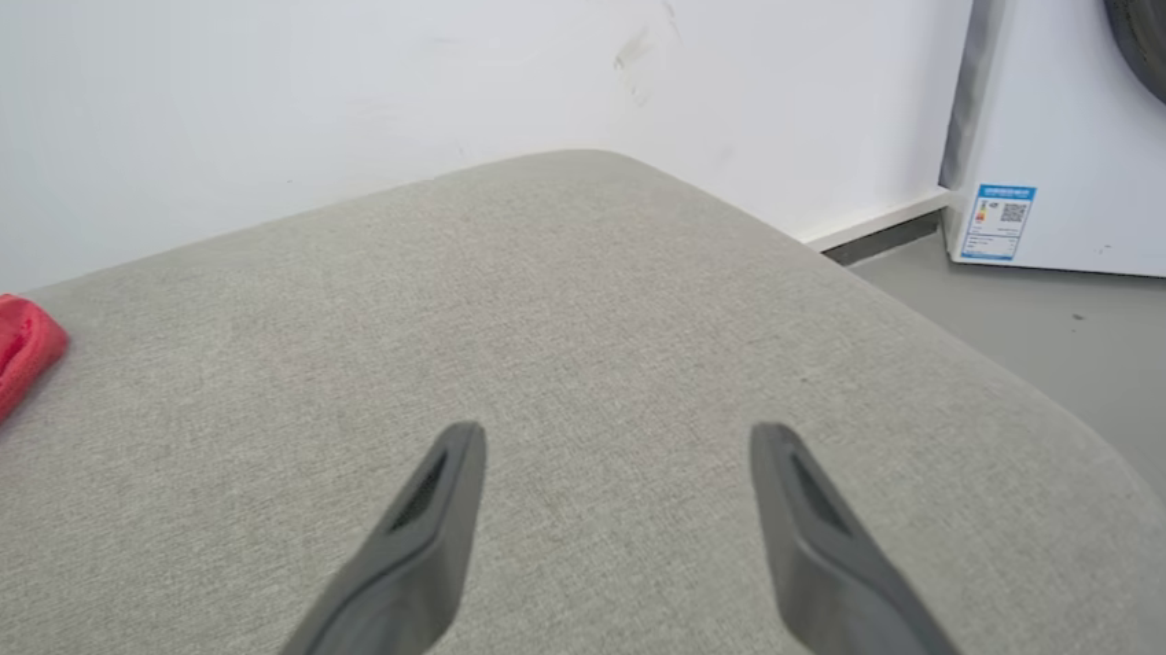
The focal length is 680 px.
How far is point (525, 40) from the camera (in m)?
0.645
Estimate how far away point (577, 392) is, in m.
0.282
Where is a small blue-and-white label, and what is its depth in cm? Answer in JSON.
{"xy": [1003, 202], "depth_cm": 85.8}
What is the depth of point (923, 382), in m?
0.286
